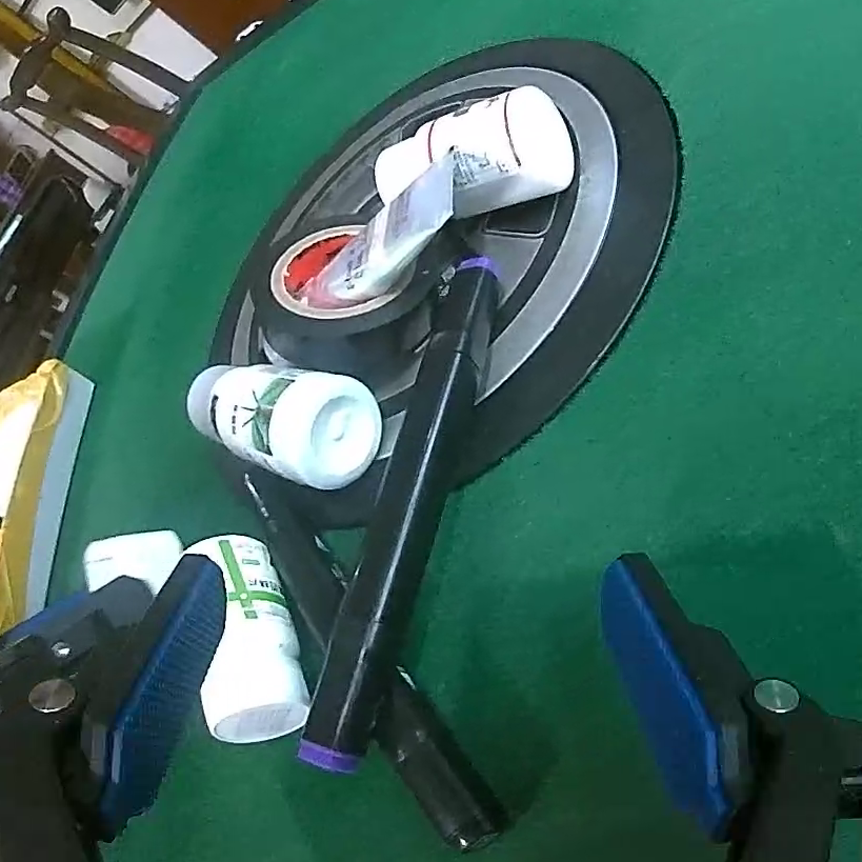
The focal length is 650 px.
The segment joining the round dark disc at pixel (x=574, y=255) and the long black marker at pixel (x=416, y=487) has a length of 0.08 meters.
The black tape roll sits 0.18 meters from the camera.
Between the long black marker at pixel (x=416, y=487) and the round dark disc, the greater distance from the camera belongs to the round dark disc.
